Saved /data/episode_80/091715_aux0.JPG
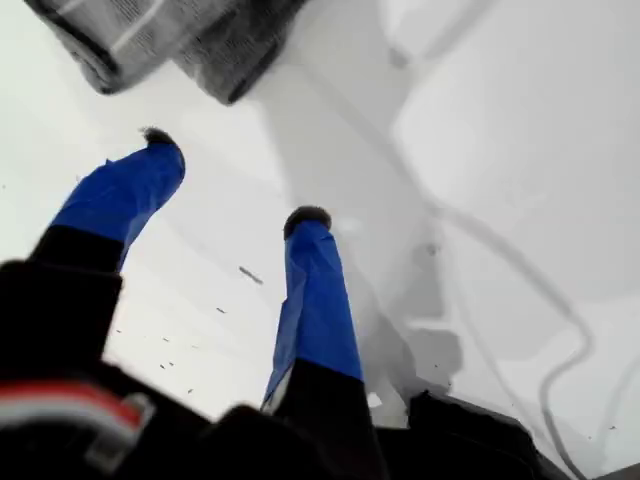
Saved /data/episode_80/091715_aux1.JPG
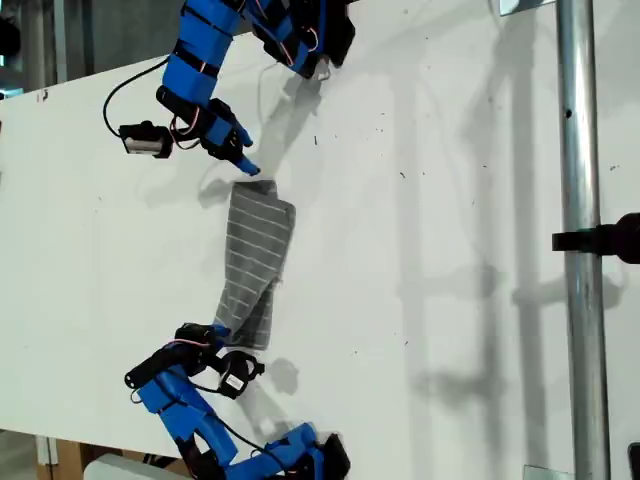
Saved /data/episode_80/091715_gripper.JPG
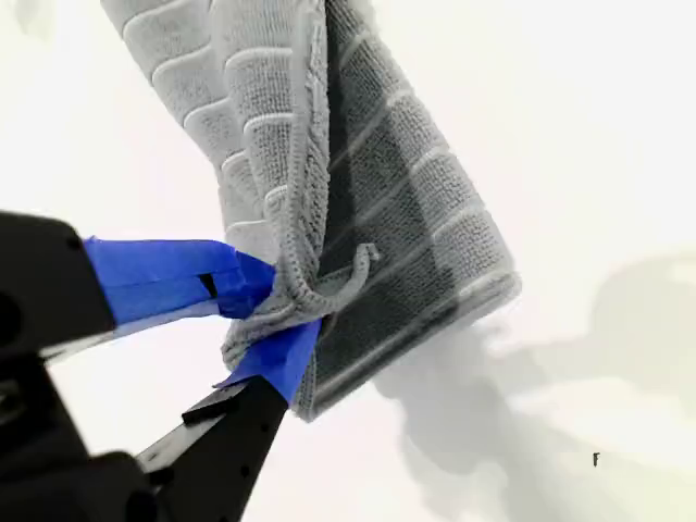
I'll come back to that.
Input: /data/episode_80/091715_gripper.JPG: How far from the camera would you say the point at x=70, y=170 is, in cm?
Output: It's 27.6 cm away.
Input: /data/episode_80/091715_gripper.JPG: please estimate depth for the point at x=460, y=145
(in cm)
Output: 18.6 cm from the camera.
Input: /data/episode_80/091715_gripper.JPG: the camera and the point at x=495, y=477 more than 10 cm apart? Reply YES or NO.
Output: YES.
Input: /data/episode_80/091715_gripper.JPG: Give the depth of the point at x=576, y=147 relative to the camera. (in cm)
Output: Somewhere near 17.1 cm.
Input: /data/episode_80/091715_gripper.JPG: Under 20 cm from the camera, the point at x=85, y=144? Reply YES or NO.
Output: NO.
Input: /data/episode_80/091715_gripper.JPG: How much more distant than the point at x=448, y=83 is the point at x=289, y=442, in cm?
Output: I'd say 5.8 cm.
